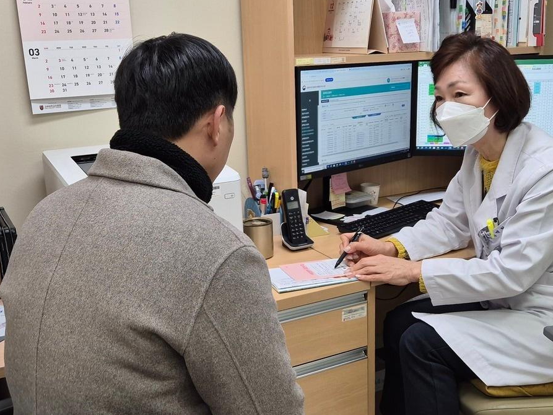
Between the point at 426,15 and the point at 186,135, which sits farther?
the point at 426,15

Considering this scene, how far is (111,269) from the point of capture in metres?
0.90

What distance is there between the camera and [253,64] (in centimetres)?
222

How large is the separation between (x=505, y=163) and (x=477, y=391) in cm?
61

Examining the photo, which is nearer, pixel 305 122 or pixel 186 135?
pixel 186 135

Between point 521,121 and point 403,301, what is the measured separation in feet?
3.51

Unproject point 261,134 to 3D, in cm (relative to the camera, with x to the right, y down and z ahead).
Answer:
(-5, -25, 224)

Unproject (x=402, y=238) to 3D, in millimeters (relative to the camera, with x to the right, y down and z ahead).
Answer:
(389, 94, 1959)

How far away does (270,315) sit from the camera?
38.0 inches

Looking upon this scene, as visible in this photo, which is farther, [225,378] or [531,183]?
[531,183]

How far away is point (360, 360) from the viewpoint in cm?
181

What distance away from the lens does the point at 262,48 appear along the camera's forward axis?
7.03 ft

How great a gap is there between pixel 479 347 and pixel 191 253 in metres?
0.99

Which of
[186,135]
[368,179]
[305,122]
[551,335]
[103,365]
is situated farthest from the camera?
[368,179]

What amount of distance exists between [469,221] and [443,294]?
1.11 ft

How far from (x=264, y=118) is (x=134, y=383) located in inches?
56.3

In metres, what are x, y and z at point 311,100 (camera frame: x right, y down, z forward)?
(0.12, -0.35, 2.08)

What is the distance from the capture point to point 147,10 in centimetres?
211

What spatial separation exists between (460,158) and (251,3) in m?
1.06

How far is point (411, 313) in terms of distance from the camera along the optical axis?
6.32 feet

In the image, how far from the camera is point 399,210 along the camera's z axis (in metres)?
2.25

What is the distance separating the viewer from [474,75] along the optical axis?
174 centimetres

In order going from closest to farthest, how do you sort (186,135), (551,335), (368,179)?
(186,135) < (551,335) < (368,179)
